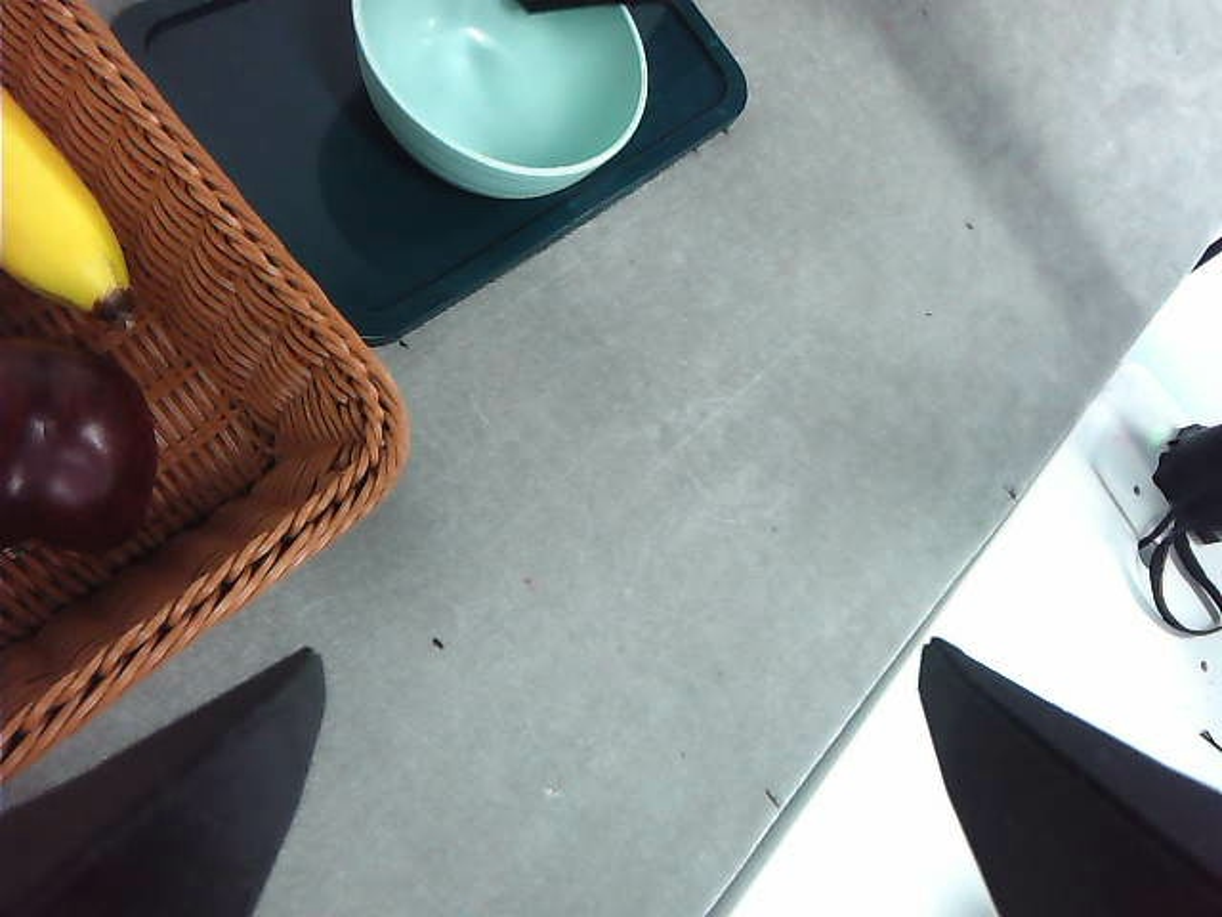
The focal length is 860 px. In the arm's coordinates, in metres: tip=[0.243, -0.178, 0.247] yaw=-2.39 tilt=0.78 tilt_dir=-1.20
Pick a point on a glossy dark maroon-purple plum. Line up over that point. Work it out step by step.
Glossy dark maroon-purple plum: pixel (79, 444)
Spot straight below the gripper: (421, 737)
Offset right in the picture ≈ -0.110 m
Offset up in the picture ≈ 0.074 m
Picture right, in the arm's axes = (cos(yaw), sin(yaw)) = (cos(-2.39), sin(-2.39)) = (-0.731, -0.683)
Picture up, in the arm's axes = (-sin(yaw), cos(yaw)) = (0.683, -0.731)
Move = offset right × picture right + offset up × picture up = -0.110 × (-0.731, -0.683) + 0.074 × (0.683, -0.731) = (0.131, 0.021) m
Target = tip + move = (0.243, -0.178) + (0.131, 0.021) = (0.374, -0.157) m
Distance to move = √(0.131² + 0.021²) = 0.133 m
Lined up to begin with (within 0.02 m)? 0.133 ≥ 0.02, so no
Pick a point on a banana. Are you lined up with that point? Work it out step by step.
Banana: pixel (62, 249)
Spot straight below the gripper: (421, 737)
Offset right in the picture ≈ -0.129 m
Offset up in the picture ≈ 0.141 m
Picture right, in the arm's axes = (cos(yaw), sin(yaw)) = (cos(-2.39), sin(-2.39)) = (-0.731, -0.683)
Picture up, in the arm's axes = (-sin(yaw), cos(yaw)) = (0.683, -0.731)
Move = offset right × picture right + offset up × picture up = -0.129 × (-0.731, -0.683) + 0.141 × (0.683, -0.731) = (0.191, -0.015) m
Target = tip + move = (0.243, -0.178) + (0.191, -0.015) = (0.434, -0.193) m
Distance to move = √(0.191² + (-0.015)²) = 0.192 m
Lined up (within 0.02 m)? 0.192 ≥ 0.02, so no
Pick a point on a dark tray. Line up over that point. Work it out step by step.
Dark tray: pixel (260, 77)
Spot straight below the gripper: (421, 737)
Offset right in the picture ≈ -0.087 m
Offset up in the picture ≈ 0.260 m
Picture right, in the arm's axes = (cos(yaw), sin(yaw)) = (cos(-2.39), sin(-2.39)) = (-0.731, -0.683)
Picture up, in the arm's axes = (-sin(yaw), cos(yaw)) = (0.683, -0.731)
Move = offset right × picture right + offset up × picture up = -0.087 × (-0.731, -0.683) + 0.260 × (0.683, -0.731) = (0.241, -0.131) m
Target = tip + move = (0.243, -0.178) + (0.241, -0.131) = (0.484, -0.309) m
Distance to move = √(0.241² + (-0.131)²) = 0.274 m
Lined up to begin with (within 0.02 m)? 0.274 ≥ 0.02, so no
